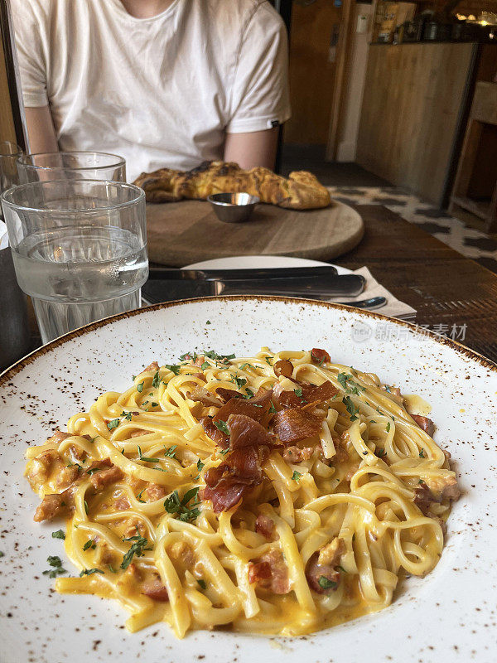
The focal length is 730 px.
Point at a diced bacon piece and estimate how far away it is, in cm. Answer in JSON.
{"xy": [234, 477], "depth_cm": 36.6}
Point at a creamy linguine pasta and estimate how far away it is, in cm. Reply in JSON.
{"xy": [245, 494], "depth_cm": 37.4}
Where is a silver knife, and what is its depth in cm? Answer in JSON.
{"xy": [254, 287], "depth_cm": 53.9}
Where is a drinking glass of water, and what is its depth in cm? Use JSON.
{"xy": [71, 166], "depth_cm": 55.7}
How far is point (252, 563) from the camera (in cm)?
35.4
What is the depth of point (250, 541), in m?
0.369
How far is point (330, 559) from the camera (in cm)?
36.0
